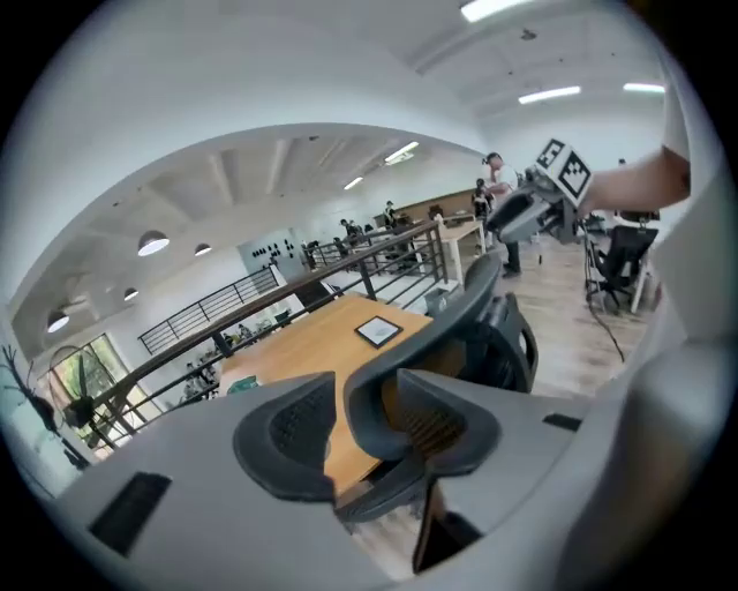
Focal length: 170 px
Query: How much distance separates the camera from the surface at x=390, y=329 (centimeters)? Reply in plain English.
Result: Looks like 77.7 centimeters.
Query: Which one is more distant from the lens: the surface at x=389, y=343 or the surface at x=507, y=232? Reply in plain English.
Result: It's the surface at x=389, y=343.
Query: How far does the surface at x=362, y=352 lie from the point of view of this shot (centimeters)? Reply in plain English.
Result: Looks like 70.2 centimeters.
